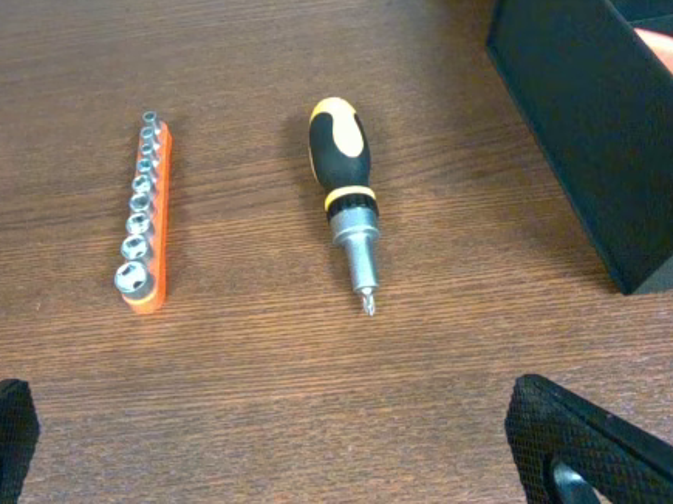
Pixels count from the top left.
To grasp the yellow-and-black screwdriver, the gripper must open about 2.4 cm.
